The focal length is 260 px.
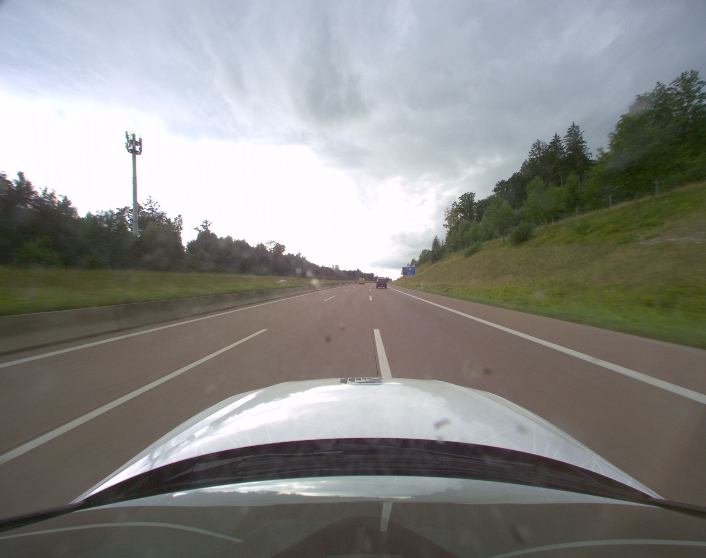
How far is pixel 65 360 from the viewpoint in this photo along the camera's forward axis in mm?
5184

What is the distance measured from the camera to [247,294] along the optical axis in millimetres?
17770

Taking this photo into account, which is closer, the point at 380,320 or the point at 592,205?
the point at 380,320

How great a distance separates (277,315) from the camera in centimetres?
1142

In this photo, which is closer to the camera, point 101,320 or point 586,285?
point 101,320

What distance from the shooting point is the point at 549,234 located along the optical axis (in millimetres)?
31577

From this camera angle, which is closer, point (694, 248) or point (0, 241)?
point (694, 248)

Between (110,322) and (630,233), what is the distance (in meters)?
29.3

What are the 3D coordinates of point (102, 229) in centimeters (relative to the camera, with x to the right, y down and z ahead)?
(-4417, -813, 4571)

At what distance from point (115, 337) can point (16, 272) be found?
36.8m

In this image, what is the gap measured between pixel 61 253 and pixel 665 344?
61313mm

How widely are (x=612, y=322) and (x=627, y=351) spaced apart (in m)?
3.56

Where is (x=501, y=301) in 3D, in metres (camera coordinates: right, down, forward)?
(8.73, 1.43, 16.03)

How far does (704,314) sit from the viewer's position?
824 centimetres

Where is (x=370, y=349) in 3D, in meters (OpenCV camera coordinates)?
(0.26, 1.57, 5.82)

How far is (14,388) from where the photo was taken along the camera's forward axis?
12.6 ft

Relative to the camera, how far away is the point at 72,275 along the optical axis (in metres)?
33.4

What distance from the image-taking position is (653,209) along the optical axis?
67.6ft

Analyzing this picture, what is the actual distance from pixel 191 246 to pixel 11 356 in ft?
278

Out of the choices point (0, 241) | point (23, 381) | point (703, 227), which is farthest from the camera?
point (0, 241)

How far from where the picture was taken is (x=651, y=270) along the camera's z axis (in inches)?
503

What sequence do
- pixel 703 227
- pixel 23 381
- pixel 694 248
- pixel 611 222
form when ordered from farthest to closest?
pixel 611 222 > pixel 703 227 > pixel 694 248 > pixel 23 381

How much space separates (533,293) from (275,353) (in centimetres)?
1517
